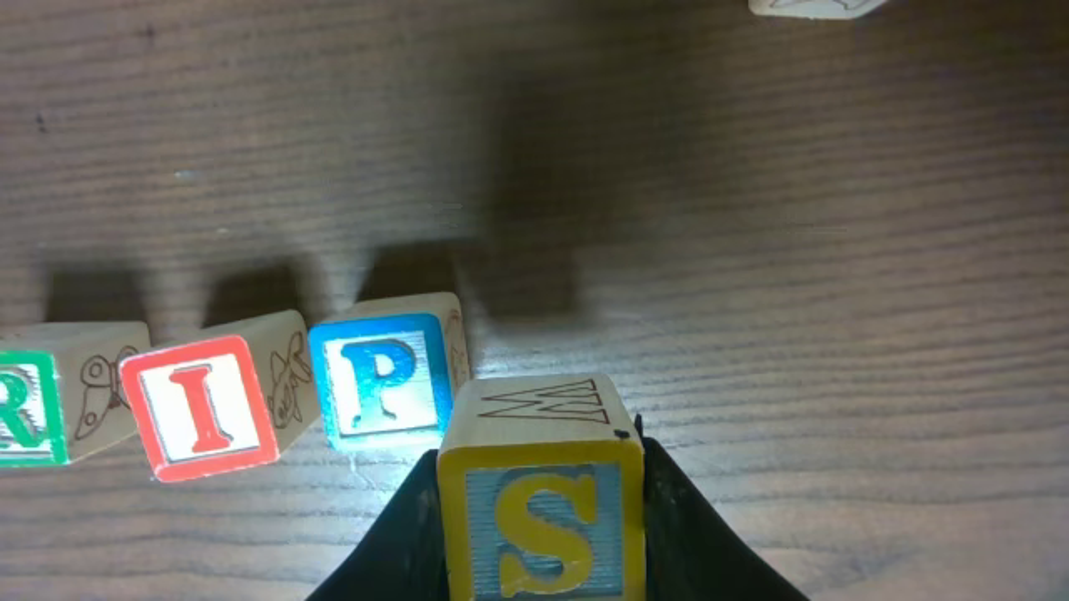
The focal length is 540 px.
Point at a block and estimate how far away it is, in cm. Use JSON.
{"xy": [540, 456], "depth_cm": 7.7}
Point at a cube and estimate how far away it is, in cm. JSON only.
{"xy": [64, 409], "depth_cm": 12.1}
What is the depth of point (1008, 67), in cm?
13.5
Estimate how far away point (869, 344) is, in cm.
14.6
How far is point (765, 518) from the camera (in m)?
0.15
